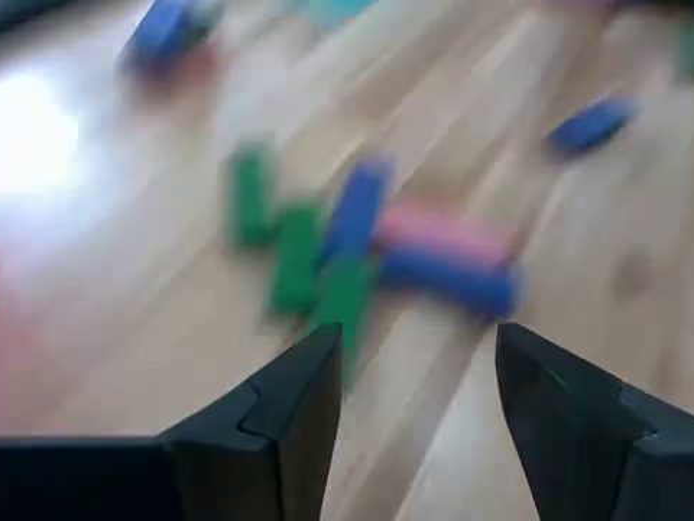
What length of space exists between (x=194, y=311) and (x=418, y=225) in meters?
0.13

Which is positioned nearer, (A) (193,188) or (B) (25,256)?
(B) (25,256)

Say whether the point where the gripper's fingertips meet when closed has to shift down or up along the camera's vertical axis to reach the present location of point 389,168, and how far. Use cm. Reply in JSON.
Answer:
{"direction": "up", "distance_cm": 8.2}

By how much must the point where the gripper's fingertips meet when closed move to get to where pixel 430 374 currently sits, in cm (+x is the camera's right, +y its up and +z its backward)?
(2.4, -3.7, -12.4)

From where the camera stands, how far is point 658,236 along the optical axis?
0.967 ft

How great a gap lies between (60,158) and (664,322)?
1.237ft

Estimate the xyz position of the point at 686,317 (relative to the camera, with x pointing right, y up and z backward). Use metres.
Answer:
(0.200, -0.034, -0.260)

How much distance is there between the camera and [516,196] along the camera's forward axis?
0.31 m

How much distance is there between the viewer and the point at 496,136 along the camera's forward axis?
0.34 meters

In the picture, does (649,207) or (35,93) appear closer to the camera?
(649,207)

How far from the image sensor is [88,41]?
1.227 ft

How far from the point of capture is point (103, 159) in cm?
30.3

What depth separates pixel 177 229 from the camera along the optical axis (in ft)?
0.91

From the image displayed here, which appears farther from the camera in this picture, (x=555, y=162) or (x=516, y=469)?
(x=555, y=162)

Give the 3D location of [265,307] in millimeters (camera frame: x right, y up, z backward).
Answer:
(-42, -25, -250)

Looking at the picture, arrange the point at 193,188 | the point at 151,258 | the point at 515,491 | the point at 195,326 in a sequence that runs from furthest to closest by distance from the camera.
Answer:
1. the point at 193,188
2. the point at 151,258
3. the point at 195,326
4. the point at 515,491

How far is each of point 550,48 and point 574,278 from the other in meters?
0.26

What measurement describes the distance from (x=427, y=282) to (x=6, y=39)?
1.187ft

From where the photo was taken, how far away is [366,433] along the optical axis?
0.703 ft

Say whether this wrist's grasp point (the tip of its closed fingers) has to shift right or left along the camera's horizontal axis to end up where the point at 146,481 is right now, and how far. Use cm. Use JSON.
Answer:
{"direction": "left", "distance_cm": 3.3}

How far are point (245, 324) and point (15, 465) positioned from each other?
21.0cm

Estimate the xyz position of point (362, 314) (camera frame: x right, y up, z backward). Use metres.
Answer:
(0.008, -0.027, -0.236)

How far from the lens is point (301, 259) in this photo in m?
0.25

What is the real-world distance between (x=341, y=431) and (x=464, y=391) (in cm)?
6.4

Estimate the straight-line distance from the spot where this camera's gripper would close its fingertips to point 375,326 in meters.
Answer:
0.14

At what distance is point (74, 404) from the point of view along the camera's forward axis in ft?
0.71

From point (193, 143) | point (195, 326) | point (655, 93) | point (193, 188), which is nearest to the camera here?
point (195, 326)
